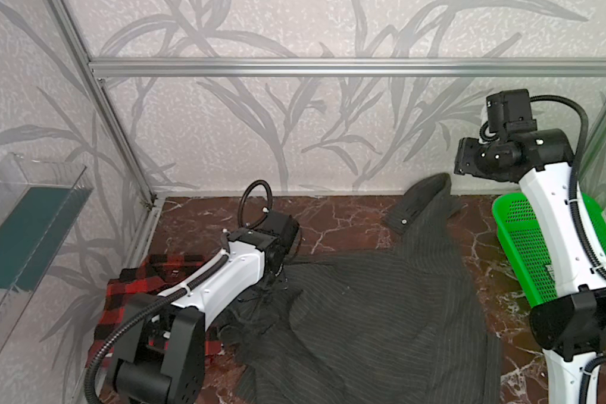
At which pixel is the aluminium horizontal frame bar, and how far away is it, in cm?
(102, 71), 96.7 cm
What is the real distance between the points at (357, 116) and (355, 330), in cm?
52.5
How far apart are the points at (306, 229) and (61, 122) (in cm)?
60.1
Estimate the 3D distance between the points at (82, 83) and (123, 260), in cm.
44.8
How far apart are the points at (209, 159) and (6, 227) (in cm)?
54.2
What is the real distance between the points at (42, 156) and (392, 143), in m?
0.79
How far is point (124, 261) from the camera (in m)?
1.17
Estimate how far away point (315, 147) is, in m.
1.18
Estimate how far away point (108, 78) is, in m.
1.00
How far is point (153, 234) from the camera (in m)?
1.18
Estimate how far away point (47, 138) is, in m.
0.88
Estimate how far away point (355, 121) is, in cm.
111.1
